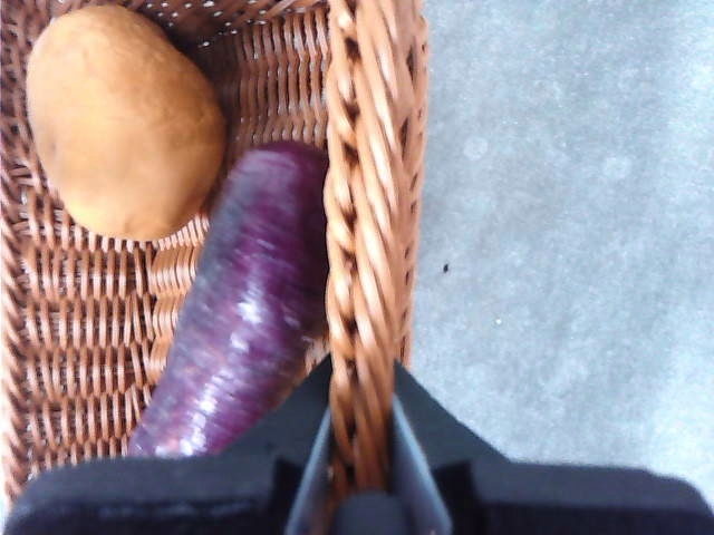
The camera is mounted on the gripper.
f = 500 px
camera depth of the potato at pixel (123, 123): 162 millimeters
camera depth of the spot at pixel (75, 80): 160 millimeters
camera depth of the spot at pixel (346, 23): 101 millimeters
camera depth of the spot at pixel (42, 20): 206 millimeters
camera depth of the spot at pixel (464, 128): 245 millimeters
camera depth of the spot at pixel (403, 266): 106 millimeters
